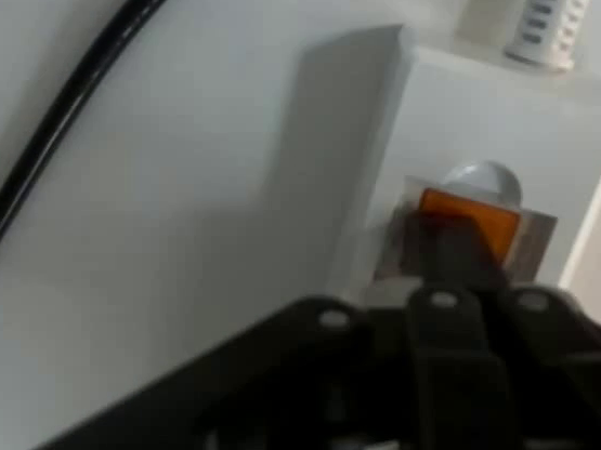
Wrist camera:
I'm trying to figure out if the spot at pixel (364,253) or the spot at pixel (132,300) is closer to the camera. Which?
the spot at pixel (364,253)
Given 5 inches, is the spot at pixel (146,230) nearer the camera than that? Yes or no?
no
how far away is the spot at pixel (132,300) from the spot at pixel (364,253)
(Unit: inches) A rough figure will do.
approx. 3 inches
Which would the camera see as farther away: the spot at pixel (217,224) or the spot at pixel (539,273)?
the spot at pixel (217,224)
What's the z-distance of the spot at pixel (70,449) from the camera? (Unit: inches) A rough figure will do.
approx. 4 inches
